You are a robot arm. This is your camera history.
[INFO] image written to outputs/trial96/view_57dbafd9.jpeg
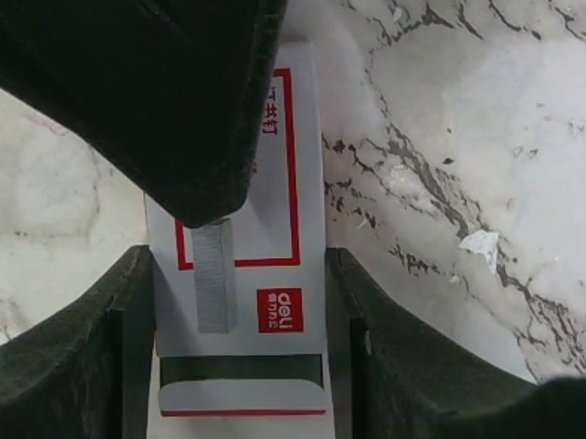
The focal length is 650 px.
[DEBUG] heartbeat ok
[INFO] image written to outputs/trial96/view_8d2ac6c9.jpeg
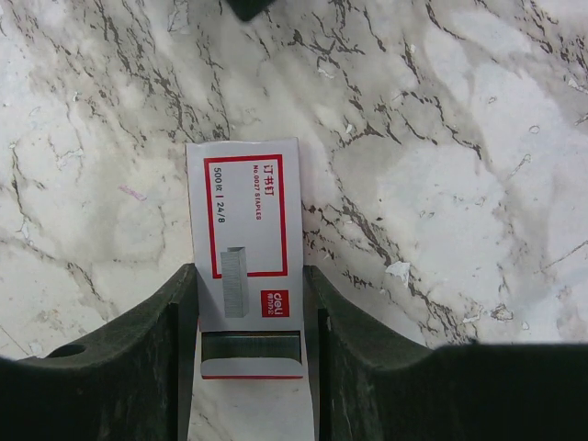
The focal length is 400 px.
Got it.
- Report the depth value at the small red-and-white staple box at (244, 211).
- Maybe 5.5 inches.
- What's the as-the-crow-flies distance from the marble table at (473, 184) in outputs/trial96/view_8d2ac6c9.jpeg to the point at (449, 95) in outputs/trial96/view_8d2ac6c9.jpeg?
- Approximately 1.3 inches.
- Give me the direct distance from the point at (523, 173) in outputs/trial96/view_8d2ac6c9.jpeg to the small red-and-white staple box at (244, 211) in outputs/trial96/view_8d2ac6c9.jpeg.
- ~4.0 inches
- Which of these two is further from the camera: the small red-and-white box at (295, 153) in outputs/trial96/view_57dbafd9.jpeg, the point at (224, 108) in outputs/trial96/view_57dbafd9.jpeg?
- Looks like the small red-and-white box at (295, 153) in outputs/trial96/view_57dbafd9.jpeg.
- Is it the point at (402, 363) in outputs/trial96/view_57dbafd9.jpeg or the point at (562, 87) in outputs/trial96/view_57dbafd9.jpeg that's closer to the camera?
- The point at (402, 363) in outputs/trial96/view_57dbafd9.jpeg is nearer.
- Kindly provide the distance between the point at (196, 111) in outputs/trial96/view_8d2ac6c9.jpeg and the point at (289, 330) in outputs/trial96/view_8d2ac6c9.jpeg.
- About 3.4 inches.
